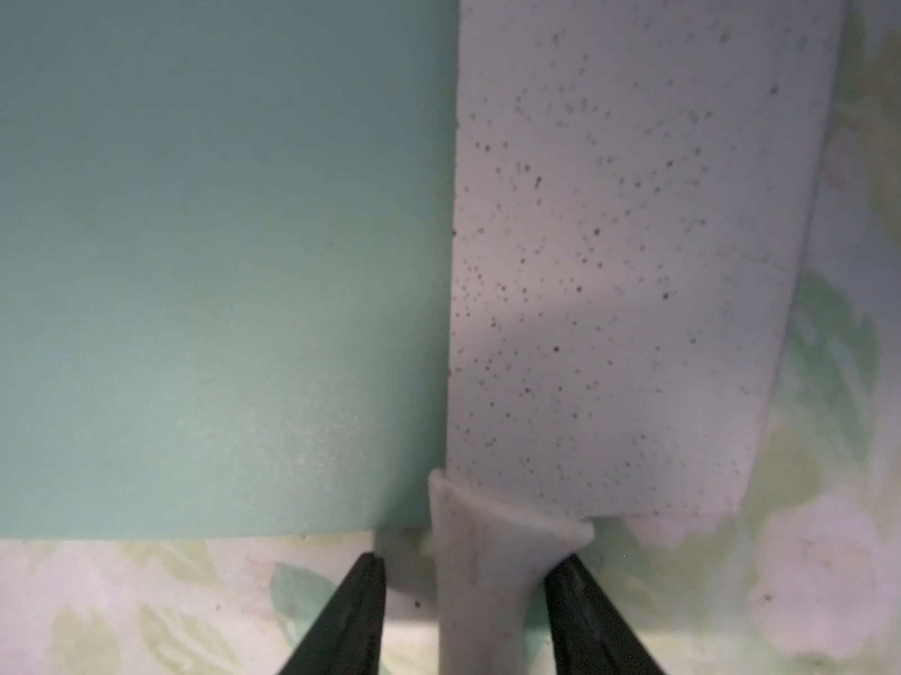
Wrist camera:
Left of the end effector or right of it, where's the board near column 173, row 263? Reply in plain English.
Left, no doubt.
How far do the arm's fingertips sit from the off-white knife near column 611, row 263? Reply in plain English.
8 cm from the fingertips.
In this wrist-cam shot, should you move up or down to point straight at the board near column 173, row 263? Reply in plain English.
Camera frame says up.
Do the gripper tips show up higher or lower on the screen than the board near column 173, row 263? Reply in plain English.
In the photo, the gripper tips appear lower than the board near column 173, row 263.
